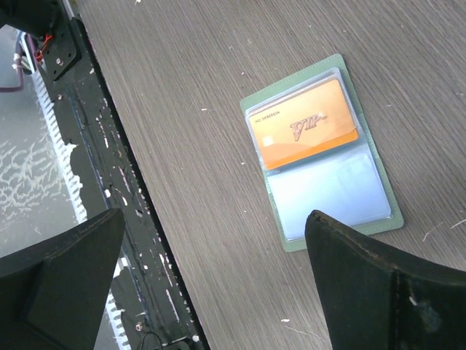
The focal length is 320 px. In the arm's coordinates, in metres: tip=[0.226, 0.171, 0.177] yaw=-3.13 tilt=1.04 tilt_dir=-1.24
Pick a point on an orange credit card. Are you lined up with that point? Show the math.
Orange credit card: at (302, 127)
Spot straight below the gripper: (295, 212)
Gap right in the image ≈ 0.011 m
Gap up in the image ≈ 0.075 m
Image right, in the arm's axes = (cos(yaw), sin(yaw)) = (cos(-3.13), sin(-3.13)) = (-1.000, -0.012)
Image up, in the arm's axes = (-sin(yaw), cos(yaw)) = (0.012, -1.000)
Move = gap right × image right + gap up × image up = 0.011 × (-1.000, -0.012) + 0.075 × (0.012, -1.000) = (-0.010, -0.075) m
New position = tip + move = (0.226, 0.171) + (-0.010, -0.075) = (0.216, 0.096) m
Distance to move = √((-0.010)² + (-0.075)²) = 0.076 m
Lined up (within 0.02 m)? 0.076 ≥ 0.02, so no
